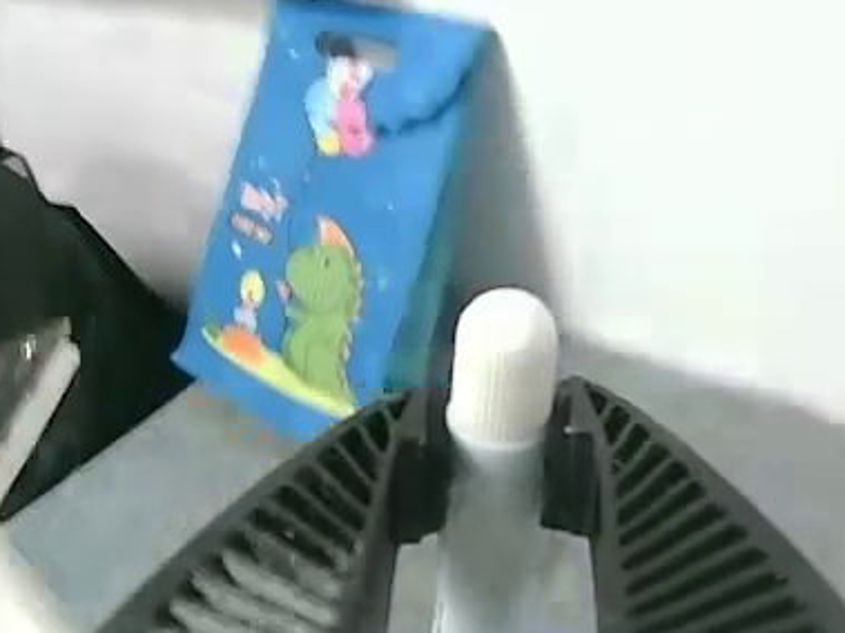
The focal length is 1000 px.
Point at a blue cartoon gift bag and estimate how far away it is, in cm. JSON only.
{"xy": [317, 293], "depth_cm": 63.0}
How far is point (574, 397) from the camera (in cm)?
12.4
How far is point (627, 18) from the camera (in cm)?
52.6
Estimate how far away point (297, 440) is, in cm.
63.7
